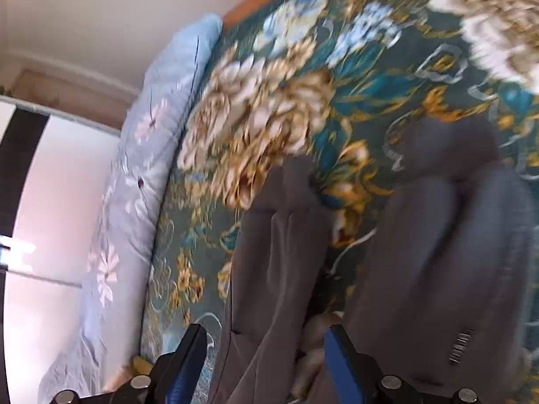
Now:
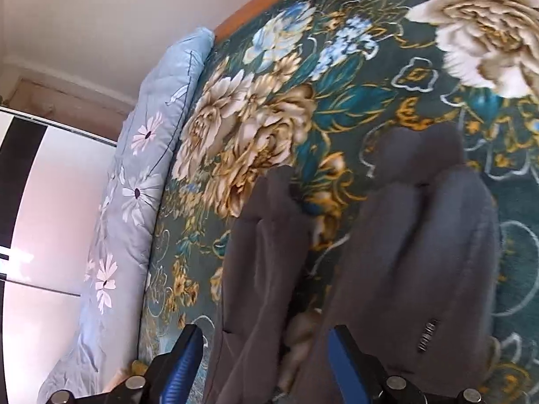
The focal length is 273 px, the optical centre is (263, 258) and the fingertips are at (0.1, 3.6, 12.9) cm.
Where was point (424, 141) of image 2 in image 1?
[454, 133]
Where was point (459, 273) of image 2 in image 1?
[496, 279]
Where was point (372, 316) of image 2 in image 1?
[401, 323]
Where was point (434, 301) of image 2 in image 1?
[470, 309]
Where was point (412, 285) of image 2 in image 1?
[446, 289]
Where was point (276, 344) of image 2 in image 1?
[292, 348]
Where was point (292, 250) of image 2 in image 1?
[311, 246]
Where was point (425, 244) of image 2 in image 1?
[462, 246]
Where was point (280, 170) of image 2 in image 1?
[297, 159]
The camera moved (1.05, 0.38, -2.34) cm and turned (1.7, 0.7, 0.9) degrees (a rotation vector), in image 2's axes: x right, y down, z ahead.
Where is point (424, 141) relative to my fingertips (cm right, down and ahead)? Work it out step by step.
Same point in image 1: (454, 133)
Lens distortion: too large to triangulate
Estimated depth ≈ 17.0 cm
Right of the camera ≈ 12.4 cm
Down from the camera ≈ -9.0 cm
From the fingertips = (right, down, depth) − fingertips = (12.4, -9.0, 17.0) − (0.1, 3.6, 12.9) = (12.3, -12.6, 4.1) cm
Between the fingers? no
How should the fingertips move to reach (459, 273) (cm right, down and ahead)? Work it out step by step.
Same point in image 1: (496, 279)
Lens distortion: too large to triangulate
Estimated depth ≈ 13.9 cm
Right of the camera ≈ 12.4 cm
Down from the camera ≈ 0.9 cm
From the fingertips = (right, down, depth) − fingertips = (12.4, 0.9, 13.9) − (0.1, 3.6, 12.9) = (12.3, -2.7, 1.0) cm
Between the fingers? no
